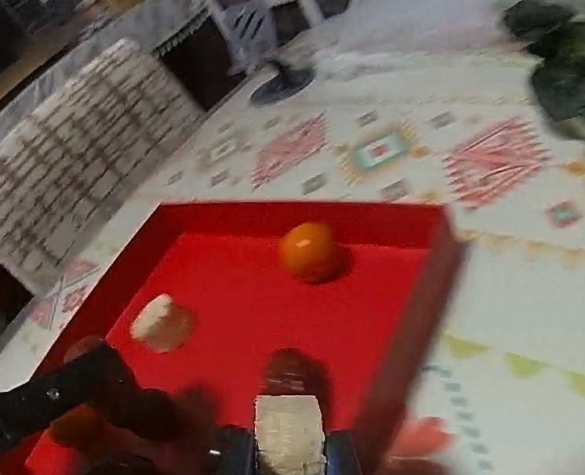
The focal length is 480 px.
**is the spot at (548, 230) more distant from the lens than the spot at (379, 448)**
Yes

**How far is it from the spot at (379, 448) over to the spot at (577, 353)? A rough figure will do. Say it as you would aloud.**
Ten centimetres

**ok so the spot at (353, 238) and the spot at (577, 353), which one is further away from the camera in this shot**
The spot at (353, 238)

**Which would the camera see as farther away: the spot at (39, 220) or the spot at (474, 115)?**
The spot at (39, 220)

**Looking at this photo, what's the depth of the spot at (264, 113)? A rough figure will do. Say it as you would aloud.**
Fifty centimetres

